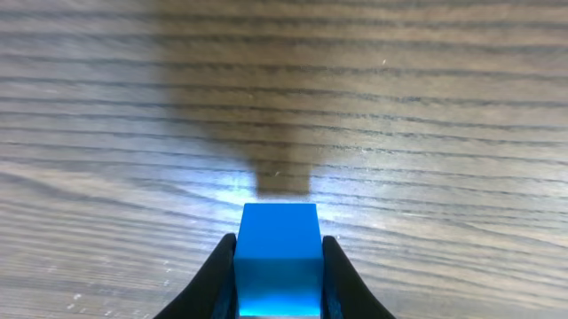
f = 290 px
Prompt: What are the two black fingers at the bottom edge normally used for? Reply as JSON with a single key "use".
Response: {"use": "gripping and holding objects"}

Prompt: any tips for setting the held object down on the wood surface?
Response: Lower it slowly until its bottom face sits flat on the wood, then open the fingers evenly so it doesn't tip.

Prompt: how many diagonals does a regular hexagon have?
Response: A regular hexagon has 9 diagonals.

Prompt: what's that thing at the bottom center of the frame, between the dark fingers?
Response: It's a plain blue block, roughly cube-shaped.

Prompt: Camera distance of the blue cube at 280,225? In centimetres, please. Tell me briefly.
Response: I'd say 9.5 centimetres.

